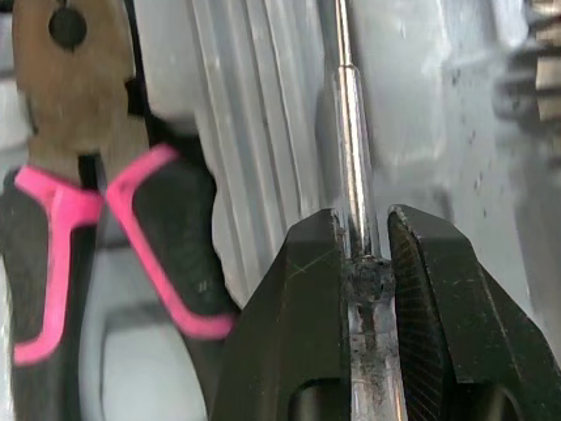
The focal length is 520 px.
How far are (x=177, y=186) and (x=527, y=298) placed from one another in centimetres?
8.4

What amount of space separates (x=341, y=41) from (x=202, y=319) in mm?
67

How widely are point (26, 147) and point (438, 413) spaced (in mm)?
106

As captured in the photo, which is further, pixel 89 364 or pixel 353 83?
pixel 89 364

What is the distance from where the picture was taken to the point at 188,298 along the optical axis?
0.11 m

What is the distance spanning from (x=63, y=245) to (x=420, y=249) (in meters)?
0.08

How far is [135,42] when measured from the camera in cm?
11.3

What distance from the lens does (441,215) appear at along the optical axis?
11.6 cm

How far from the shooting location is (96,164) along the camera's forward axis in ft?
0.39

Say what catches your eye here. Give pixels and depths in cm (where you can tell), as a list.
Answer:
- pink-and-black-handled pliers (63,94): 11.4 cm
- thin clear-handled screwdriver (353,134)

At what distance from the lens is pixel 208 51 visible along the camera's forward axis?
4.35 inches

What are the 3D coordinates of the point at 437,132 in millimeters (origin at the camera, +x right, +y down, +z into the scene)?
(34, -17, 108)

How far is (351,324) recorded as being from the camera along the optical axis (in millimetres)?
96

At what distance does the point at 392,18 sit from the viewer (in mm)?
106

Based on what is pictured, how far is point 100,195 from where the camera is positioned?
120 mm

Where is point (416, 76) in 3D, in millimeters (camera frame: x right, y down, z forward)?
(29, -29, 107)
